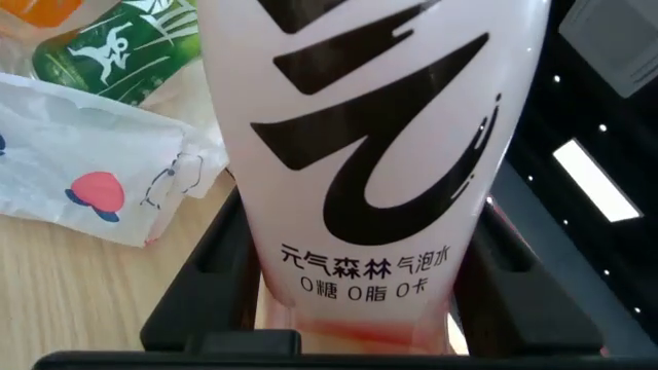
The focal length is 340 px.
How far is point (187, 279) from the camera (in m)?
0.077
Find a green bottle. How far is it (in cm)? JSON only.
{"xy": [113, 60], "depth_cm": 22.9}
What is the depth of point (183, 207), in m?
0.338
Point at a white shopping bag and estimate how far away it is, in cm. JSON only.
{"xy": [104, 162], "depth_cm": 19.0}
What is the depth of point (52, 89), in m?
0.188
